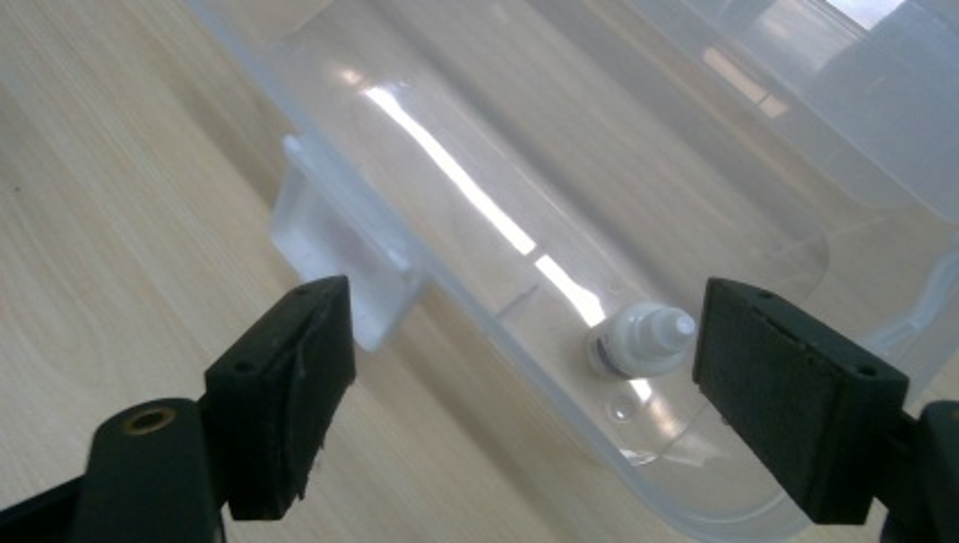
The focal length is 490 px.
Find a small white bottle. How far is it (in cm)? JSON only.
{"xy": [636, 345], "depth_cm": 18.8}
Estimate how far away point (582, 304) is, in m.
0.252
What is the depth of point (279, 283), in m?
0.252
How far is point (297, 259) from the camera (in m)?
0.199
